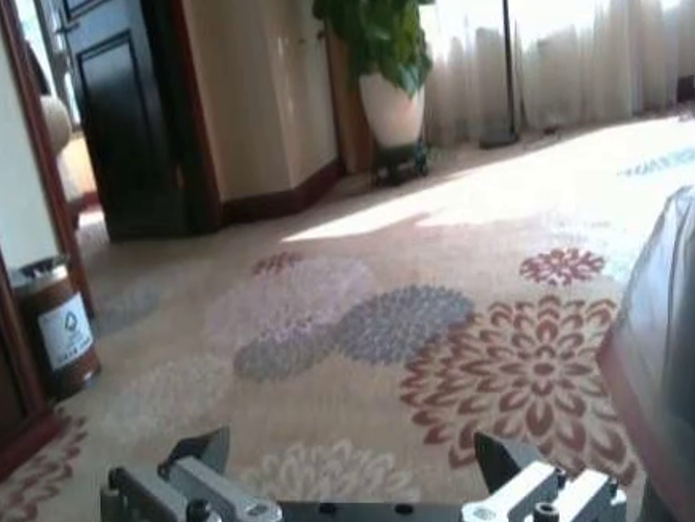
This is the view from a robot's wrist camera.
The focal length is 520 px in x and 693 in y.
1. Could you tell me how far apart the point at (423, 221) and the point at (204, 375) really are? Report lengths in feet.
3.2 feet
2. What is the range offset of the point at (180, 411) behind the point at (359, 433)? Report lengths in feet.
0.7 feet
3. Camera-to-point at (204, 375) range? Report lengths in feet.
4.3 feet
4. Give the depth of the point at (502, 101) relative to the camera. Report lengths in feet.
9.6 feet
